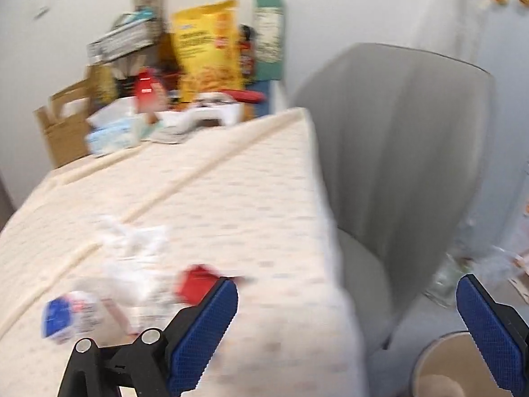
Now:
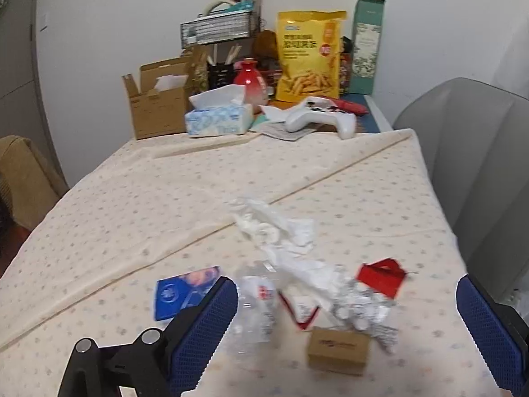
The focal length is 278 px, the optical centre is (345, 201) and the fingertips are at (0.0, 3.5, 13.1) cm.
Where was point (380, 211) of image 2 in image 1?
[241, 205]
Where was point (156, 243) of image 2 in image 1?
[52, 268]
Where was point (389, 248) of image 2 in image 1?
[239, 246]
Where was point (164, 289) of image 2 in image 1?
[50, 309]
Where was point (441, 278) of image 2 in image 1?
[289, 277]
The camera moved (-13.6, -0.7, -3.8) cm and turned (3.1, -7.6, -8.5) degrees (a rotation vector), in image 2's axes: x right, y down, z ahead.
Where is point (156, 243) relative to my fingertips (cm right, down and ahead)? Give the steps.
In image 1: (52, 268)
Lens distortion: too large to triangulate
Depth: about 27.5 cm
Right of the camera: about -22.8 cm
Down from the camera: about 5.1 cm
From the fingertips = (right, down, depth) - fingertips = (-22.8, 5.1, 27.5) - (0.0, 3.5, 13.1) = (-22.8, 1.6, 14.4) cm
Between the fingers? no
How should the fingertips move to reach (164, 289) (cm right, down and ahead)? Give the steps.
In image 1: (50, 309)
Lens distortion: too large to triangulate
Depth: about 22.0 cm
Right of the camera: about -17.7 cm
Down from the camera: about 8.7 cm
From the fingertips = (right, down, depth) - fingertips = (-17.7, 8.7, 22.0) - (0.0, 3.5, 13.1) = (-17.7, 5.2, 8.9) cm
Between the fingers? no
